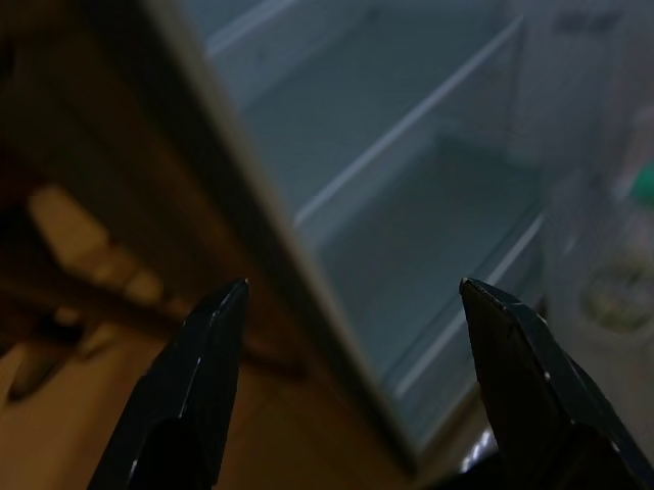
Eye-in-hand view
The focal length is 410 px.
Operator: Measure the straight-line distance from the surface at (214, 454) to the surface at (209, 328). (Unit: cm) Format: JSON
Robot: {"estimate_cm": 2.3}
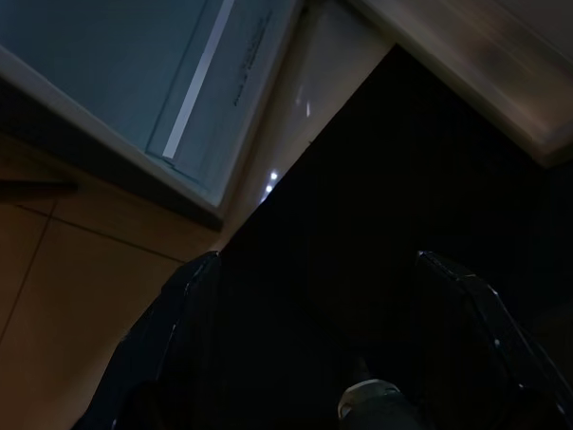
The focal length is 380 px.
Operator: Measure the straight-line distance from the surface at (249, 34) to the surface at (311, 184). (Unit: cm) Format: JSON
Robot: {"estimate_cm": 25.5}
